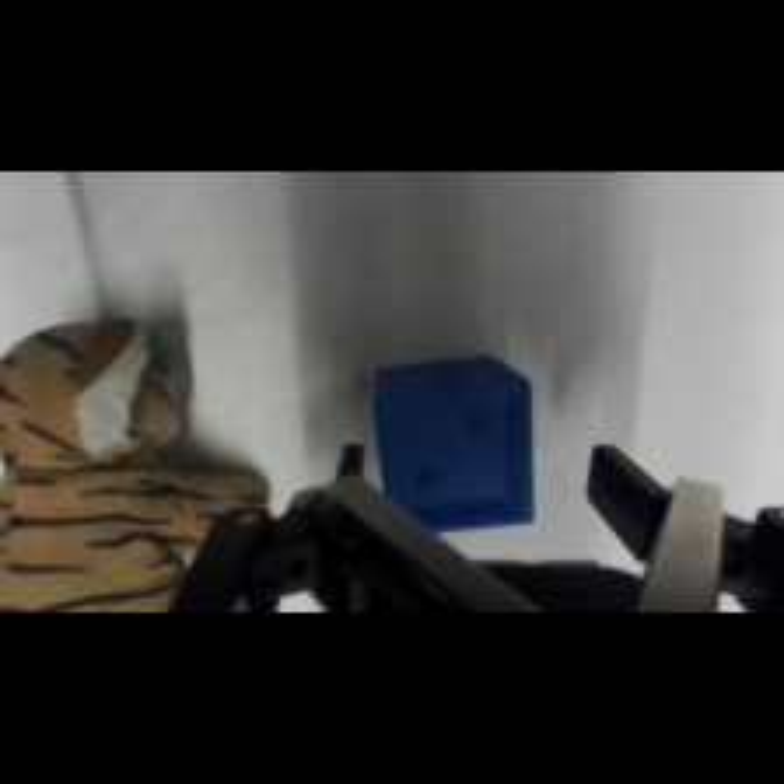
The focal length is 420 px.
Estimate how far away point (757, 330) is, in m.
0.192
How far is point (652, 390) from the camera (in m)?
0.197
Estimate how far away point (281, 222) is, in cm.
17.5
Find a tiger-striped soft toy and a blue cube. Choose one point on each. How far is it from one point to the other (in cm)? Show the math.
Tiger-striped soft toy: at (89, 519), depth: about 14.4 cm
Blue cube: at (456, 439), depth: about 15.2 cm
Offset across the image: about 12.9 cm
Depth offset = 15.2 - 14.4 = 0.8 cm
Distance = sqrt(offset across the image^2 + depth offset^2) = sqrt(12.9^2 + 0.8^2) = 12.9 cm
